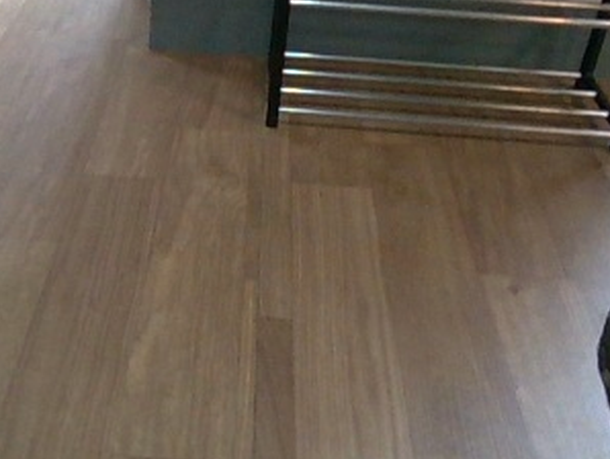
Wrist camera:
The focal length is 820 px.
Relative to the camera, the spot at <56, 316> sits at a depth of 81.0cm.
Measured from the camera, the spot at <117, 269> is 87.6cm away.
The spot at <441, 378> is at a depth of 80.8cm.
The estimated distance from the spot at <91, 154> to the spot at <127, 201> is 12.1cm.
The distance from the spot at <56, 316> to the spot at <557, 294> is 52.9cm.
